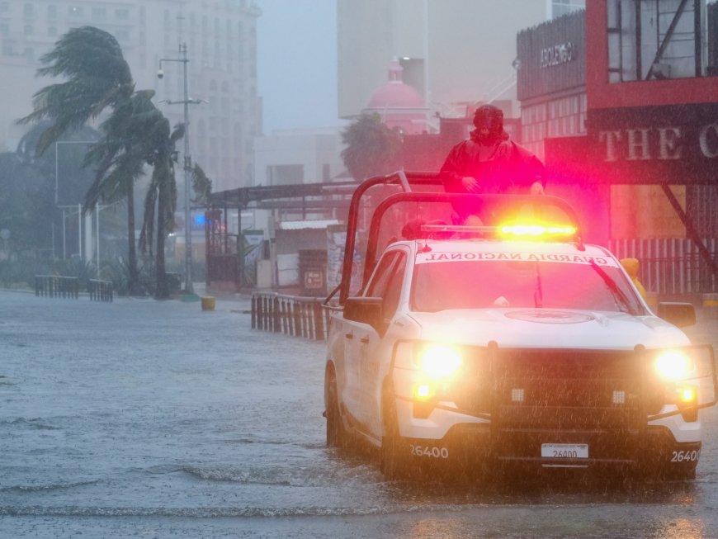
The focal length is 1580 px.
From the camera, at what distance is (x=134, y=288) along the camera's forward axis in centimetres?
6981

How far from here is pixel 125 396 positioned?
57.8ft

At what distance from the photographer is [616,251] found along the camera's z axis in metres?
44.5

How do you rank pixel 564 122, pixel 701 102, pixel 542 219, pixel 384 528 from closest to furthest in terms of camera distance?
pixel 384 528 < pixel 542 219 < pixel 701 102 < pixel 564 122

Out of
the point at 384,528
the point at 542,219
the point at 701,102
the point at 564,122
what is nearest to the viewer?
the point at 384,528

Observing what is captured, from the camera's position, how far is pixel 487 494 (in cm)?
944

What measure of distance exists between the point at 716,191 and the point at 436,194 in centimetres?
3800

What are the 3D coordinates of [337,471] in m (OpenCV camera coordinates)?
(-0.15, 1.37, 10.64)

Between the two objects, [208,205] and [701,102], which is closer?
[701,102]

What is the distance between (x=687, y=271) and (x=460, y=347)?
36260 millimetres

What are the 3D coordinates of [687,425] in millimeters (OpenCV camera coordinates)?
(1927, 916, 9258)

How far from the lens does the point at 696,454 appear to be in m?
9.38

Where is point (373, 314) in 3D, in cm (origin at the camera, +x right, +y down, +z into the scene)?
(9, 29, 1016)

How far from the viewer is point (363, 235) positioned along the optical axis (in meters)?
76.8

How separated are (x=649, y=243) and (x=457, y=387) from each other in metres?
36.6

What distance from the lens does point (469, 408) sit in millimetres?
9109

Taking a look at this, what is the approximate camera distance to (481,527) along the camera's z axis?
27.1 feet

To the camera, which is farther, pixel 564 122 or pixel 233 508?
pixel 564 122

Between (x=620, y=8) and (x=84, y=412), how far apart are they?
29.6 metres

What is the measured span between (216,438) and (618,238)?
1338 inches

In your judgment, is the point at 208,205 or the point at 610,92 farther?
the point at 208,205

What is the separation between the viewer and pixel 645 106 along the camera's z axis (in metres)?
38.8

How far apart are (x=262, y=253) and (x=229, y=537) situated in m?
67.2
